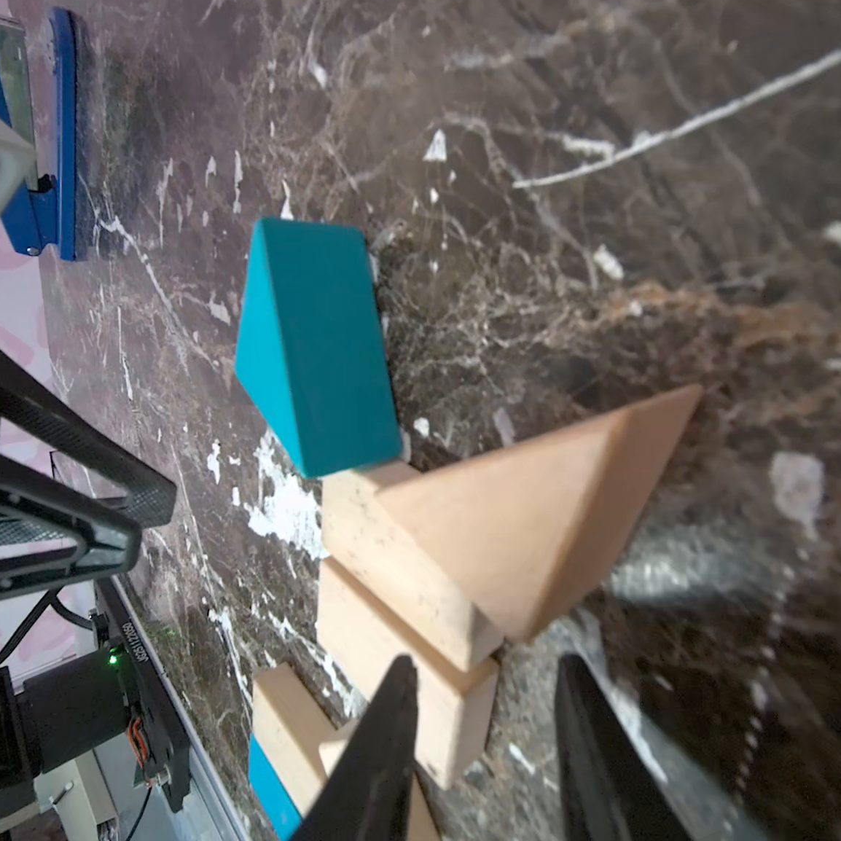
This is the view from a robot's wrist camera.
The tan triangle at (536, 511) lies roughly 4.5 cm from the fingertips.
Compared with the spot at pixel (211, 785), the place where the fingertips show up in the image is higher.
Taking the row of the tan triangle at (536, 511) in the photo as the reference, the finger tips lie below it.
